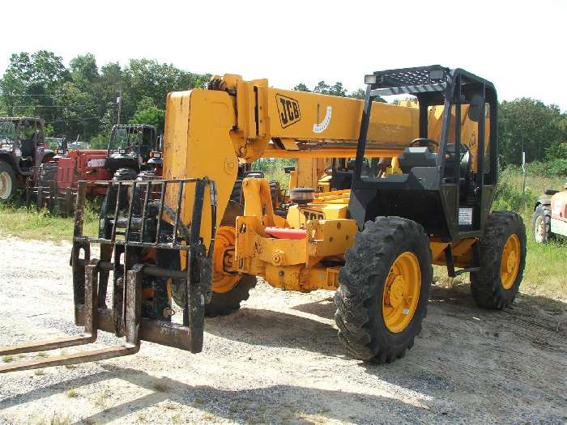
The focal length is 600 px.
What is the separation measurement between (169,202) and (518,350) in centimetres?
384

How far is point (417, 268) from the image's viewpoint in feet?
18.9

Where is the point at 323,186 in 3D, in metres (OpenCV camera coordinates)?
(0.70, -0.45, 10.45)

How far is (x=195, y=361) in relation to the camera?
5.31 m

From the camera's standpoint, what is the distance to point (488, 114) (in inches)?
285

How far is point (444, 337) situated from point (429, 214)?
133 centimetres

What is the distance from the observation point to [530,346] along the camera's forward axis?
634 centimetres

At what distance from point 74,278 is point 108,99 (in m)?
62.9

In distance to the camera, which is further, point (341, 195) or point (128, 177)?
point (128, 177)

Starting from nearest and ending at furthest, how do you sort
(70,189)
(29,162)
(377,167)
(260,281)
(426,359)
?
(426,359), (377,167), (260,281), (70,189), (29,162)

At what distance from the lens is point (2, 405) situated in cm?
420

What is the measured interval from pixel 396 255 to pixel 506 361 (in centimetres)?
160

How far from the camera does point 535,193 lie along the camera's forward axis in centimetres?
2183

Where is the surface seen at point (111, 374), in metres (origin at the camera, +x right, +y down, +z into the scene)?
(-1.40, 1.32, 4.89)

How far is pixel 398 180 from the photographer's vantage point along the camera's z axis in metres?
6.15

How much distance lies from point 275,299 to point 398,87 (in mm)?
3272

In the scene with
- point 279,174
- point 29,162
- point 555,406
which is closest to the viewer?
point 555,406

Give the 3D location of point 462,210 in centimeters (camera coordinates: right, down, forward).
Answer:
(201, -3, 677)

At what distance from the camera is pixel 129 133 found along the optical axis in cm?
1834

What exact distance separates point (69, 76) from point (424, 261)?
74738 millimetres

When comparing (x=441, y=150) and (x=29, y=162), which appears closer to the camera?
(x=441, y=150)

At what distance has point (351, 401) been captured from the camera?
14.9 feet

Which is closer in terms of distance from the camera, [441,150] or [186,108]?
[186,108]
